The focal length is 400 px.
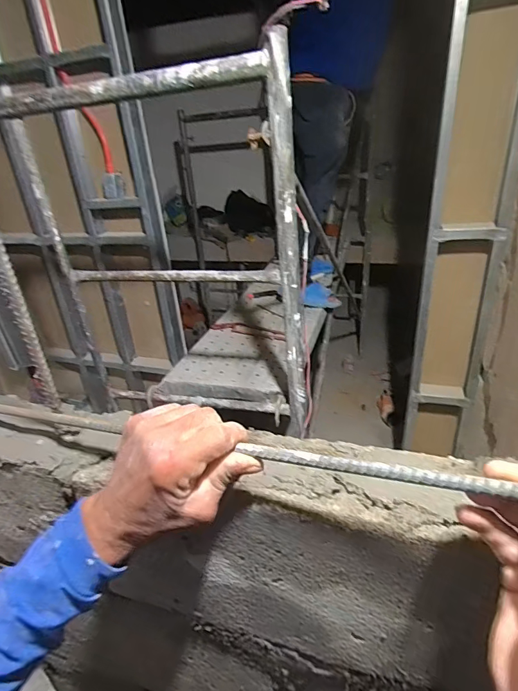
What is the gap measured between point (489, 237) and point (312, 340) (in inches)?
25.95

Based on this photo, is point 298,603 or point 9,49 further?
point 9,49

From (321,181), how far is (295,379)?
44.50 inches

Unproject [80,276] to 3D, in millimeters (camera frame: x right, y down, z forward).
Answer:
(-486, -186, 1094)

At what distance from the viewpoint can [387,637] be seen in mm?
344

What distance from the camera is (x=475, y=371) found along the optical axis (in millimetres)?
1429

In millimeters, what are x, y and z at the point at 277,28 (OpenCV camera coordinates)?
(32, -541, 688)

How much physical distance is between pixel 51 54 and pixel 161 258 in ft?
2.730

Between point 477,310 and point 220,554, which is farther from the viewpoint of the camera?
point 477,310

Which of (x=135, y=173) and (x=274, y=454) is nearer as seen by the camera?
(x=274, y=454)

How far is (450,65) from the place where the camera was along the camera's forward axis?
1.080 m

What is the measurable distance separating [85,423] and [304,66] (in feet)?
7.328

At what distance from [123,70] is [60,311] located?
1.248 meters

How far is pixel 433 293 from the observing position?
1362mm

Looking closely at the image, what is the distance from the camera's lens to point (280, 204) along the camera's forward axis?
2.679 ft

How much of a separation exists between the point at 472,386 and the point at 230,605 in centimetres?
133.3

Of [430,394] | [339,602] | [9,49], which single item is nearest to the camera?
[339,602]

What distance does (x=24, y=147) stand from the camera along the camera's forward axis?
976 millimetres

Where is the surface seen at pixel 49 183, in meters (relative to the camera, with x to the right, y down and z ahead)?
(-0.915, -0.705, 1.757)

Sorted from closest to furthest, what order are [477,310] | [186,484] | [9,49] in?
[186,484] → [477,310] → [9,49]

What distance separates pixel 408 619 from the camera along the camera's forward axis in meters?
0.328

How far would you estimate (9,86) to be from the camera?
1.723 m

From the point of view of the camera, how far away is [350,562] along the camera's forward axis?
317mm
